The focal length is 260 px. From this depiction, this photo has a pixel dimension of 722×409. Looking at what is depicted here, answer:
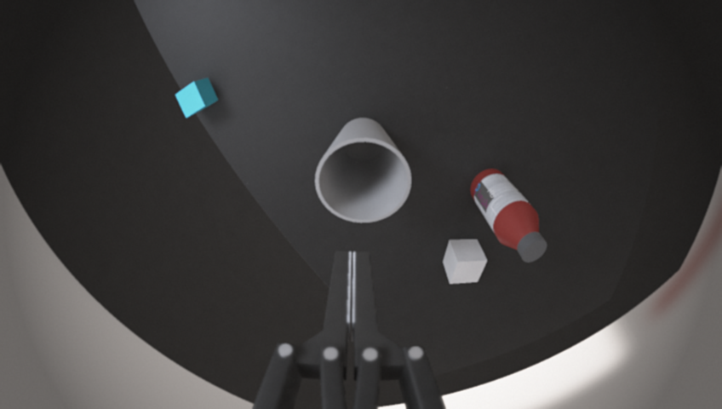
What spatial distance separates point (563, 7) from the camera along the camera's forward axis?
0.604ft

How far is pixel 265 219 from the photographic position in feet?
4.367

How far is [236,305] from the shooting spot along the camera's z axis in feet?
5.923

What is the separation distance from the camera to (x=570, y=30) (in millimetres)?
199

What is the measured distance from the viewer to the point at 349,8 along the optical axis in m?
0.213

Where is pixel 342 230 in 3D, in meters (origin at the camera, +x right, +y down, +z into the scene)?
(-0.026, 0.037, 0.368)

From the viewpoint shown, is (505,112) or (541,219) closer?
(505,112)

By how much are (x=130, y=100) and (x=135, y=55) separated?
24.9cm

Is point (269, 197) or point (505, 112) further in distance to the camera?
point (269, 197)

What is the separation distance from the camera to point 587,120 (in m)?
0.263

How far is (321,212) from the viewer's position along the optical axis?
0.351 metres

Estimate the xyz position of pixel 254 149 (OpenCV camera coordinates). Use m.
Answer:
(-0.131, -0.068, 0.299)

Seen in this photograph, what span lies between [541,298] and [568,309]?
19.3 centimetres

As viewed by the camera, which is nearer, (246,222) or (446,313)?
(446,313)

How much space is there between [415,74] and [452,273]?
10.70 inches

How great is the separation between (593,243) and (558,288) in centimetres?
14.1

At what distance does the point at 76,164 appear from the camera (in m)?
1.090
